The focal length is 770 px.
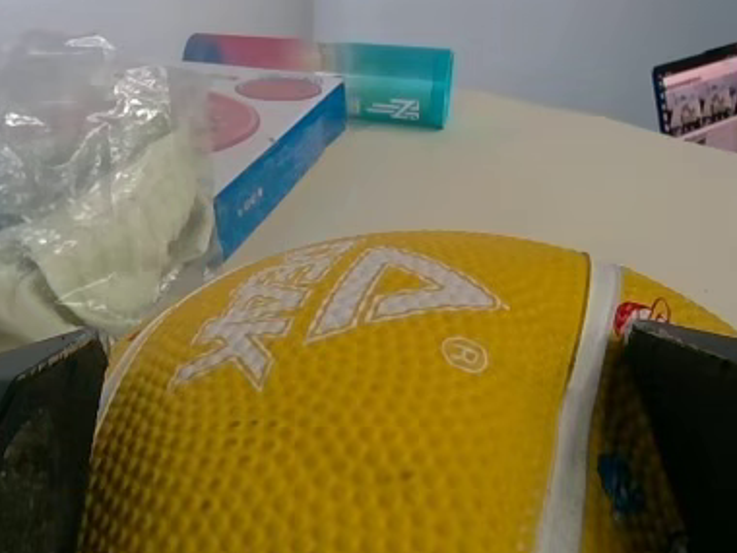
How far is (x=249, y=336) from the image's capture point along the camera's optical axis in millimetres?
96

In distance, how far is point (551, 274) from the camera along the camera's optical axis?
0.373 ft

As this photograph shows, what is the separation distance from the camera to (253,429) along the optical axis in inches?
3.25

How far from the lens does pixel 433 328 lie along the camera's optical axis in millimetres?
95

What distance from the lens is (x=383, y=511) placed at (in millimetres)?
75

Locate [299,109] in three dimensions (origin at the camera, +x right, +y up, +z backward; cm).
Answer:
(-4.8, 11.7, -53.2)

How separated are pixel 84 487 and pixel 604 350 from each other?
6.7cm

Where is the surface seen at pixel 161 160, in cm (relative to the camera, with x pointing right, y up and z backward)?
(-9.6, 5.4, -35.0)

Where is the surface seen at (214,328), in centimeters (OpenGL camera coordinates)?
(-2.1, -0.7, -10.1)

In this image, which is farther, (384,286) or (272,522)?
(384,286)

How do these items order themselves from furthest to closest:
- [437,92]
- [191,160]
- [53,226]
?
1. [437,92]
2. [191,160]
3. [53,226]

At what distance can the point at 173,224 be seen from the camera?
1.161 ft

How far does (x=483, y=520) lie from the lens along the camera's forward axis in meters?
0.076

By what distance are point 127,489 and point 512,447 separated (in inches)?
1.70

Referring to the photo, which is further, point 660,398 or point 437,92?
point 437,92

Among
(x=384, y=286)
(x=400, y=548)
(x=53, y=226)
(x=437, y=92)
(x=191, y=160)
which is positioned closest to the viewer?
(x=400, y=548)

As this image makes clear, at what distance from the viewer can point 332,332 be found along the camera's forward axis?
9.3cm

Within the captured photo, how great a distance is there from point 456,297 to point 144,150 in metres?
0.272

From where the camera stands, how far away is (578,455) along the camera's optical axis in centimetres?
8.8

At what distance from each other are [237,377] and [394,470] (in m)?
0.022

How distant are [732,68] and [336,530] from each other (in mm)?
1047

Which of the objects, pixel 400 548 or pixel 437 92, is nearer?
pixel 400 548
